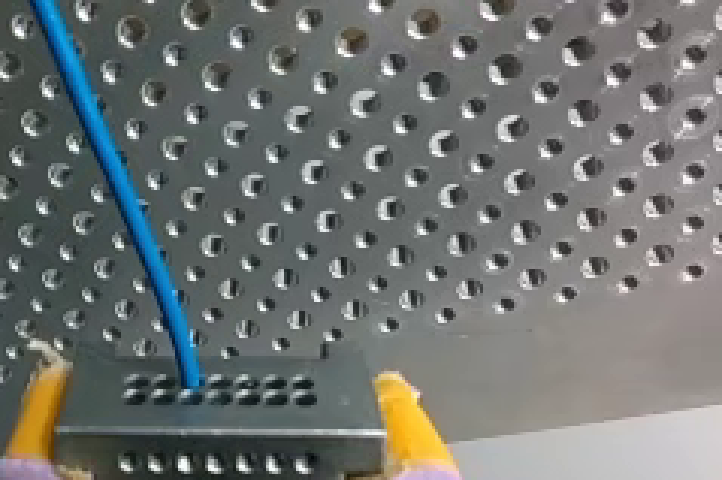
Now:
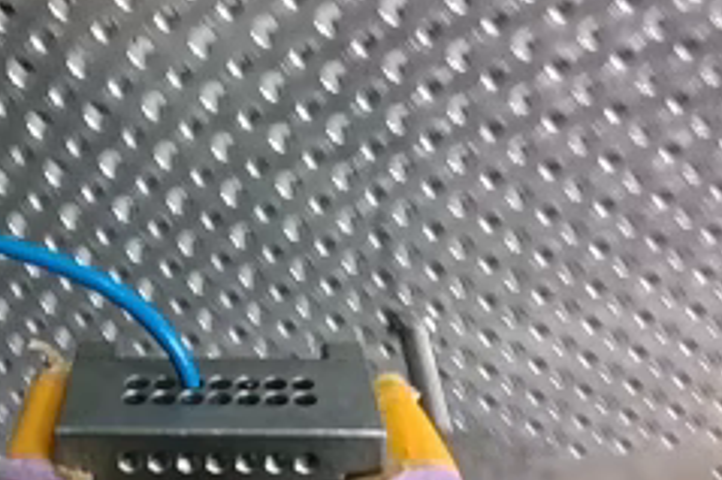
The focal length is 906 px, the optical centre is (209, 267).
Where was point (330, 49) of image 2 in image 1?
out of view
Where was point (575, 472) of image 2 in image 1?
out of view
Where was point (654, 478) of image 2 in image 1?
out of view
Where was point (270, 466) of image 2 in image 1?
moved
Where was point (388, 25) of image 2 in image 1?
out of view
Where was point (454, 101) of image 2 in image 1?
out of view
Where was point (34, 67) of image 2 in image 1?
out of view
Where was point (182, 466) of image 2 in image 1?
moved
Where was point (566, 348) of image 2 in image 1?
out of view
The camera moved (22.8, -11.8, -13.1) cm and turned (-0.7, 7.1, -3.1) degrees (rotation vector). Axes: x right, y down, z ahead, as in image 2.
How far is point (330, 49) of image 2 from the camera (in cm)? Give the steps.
Same point in image 1: out of view, so can't triangulate
Estimated depth ≈ 29.2 cm
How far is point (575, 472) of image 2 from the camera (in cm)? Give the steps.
Same point in image 1: out of view, so can't triangulate
Estimated depth ≈ 42.8 cm
